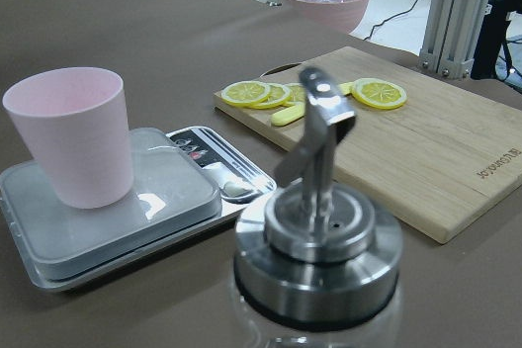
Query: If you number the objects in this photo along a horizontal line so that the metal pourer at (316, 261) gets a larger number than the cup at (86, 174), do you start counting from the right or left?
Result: left
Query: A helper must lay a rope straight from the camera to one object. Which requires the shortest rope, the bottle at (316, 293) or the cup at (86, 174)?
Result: the bottle
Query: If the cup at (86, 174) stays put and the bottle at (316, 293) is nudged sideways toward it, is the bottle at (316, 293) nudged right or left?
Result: left
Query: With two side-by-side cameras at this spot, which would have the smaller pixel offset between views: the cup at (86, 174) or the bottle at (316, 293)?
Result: the cup
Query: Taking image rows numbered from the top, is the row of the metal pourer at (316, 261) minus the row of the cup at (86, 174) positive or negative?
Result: positive
